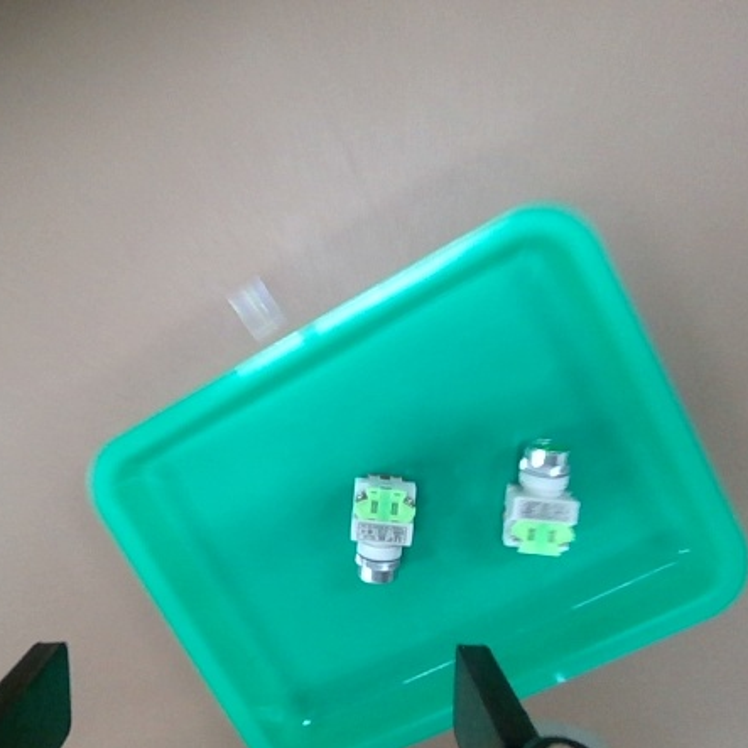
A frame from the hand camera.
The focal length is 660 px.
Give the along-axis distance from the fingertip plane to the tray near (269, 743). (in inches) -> 9.8 inches forward.
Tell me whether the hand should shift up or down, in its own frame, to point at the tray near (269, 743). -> Down.
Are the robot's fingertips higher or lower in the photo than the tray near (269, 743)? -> Higher.
